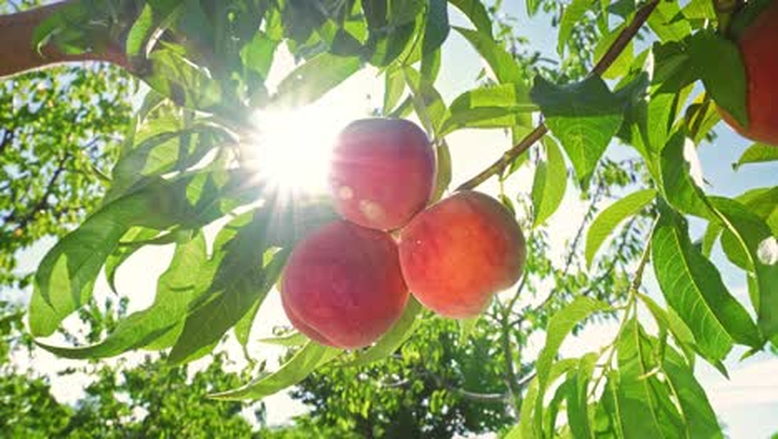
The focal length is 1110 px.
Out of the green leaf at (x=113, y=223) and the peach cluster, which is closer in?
the green leaf
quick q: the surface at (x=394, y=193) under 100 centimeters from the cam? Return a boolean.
true
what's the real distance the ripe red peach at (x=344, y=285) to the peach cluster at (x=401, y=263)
roughly 3.9 centimeters
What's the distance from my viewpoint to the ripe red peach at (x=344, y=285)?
Looks like 65.0 centimeters.
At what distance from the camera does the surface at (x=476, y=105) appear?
It's about 58.4 centimeters away.
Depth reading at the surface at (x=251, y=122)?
It's 59.0 centimeters away.
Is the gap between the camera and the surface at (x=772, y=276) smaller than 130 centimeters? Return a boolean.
true
